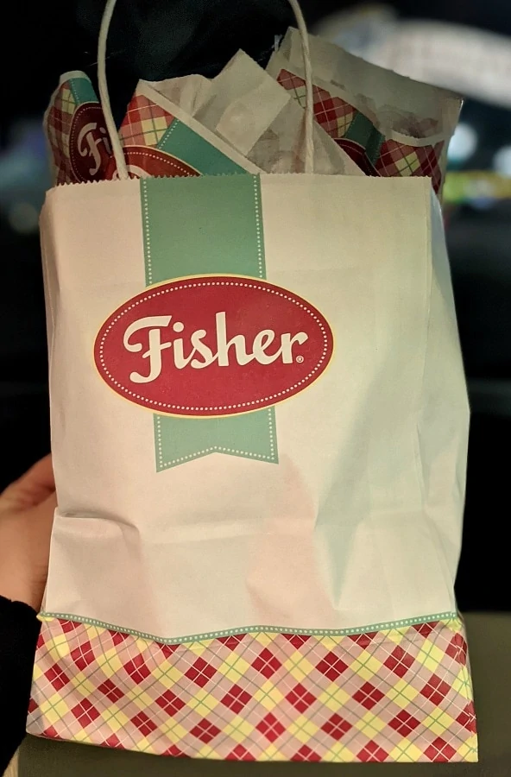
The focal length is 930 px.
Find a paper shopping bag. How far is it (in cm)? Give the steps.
Pixel: (253, 473)
Edges: (240, 175), (270, 758)
Size in the image = √((270 - 240)² + (758 - 175)²) = 584 px
Real size ≈ 26.0 cm
Depth = focal length · real size / size in the image = 930 · 26.0 / 584 = 41.4 cm
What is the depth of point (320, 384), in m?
0.410
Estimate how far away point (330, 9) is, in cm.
55.6
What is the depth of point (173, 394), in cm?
41.0
